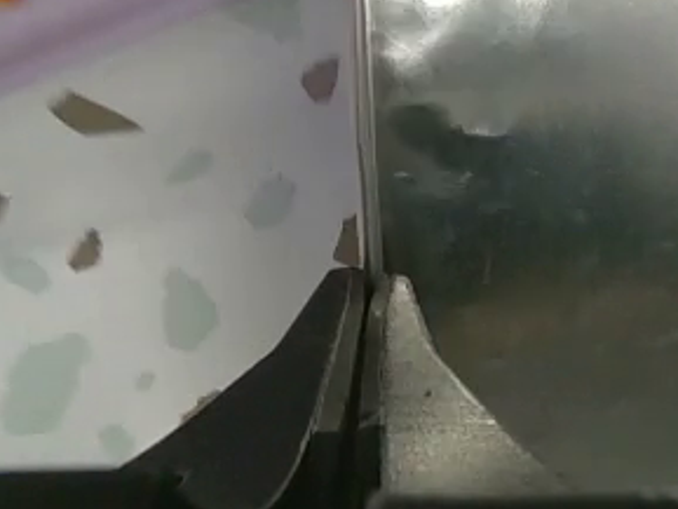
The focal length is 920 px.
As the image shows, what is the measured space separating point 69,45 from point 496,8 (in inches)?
4.12

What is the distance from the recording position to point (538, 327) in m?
0.150

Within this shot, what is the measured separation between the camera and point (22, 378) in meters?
0.217

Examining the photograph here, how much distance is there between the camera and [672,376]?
0.540 feet

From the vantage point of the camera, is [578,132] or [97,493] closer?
[97,493]

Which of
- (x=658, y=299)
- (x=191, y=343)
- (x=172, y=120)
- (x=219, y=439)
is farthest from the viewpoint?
(x=191, y=343)

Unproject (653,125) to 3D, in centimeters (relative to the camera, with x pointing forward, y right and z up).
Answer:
(13.8, 4.9, 2.0)

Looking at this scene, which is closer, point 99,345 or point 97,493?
point 97,493

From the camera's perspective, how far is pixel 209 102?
0.666 feet

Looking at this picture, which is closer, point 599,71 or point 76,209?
point 599,71

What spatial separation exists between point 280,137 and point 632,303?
92 millimetres

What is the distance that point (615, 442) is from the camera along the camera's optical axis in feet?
0.558

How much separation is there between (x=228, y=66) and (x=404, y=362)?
4.51 inches

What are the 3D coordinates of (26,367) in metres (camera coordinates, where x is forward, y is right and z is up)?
(0.217, -0.070, -0.025)

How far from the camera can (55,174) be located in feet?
0.658

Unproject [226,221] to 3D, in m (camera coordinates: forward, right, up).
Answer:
(0.216, -0.026, 0.008)

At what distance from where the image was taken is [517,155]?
0.133 meters

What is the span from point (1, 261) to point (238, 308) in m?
0.054

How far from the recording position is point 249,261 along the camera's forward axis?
221mm

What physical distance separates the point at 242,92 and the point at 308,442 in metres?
0.133

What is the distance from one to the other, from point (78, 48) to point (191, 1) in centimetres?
2.5

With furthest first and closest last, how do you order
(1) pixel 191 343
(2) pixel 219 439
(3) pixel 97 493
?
(1) pixel 191 343, (2) pixel 219 439, (3) pixel 97 493

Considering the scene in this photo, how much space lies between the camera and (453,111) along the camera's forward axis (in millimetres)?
127
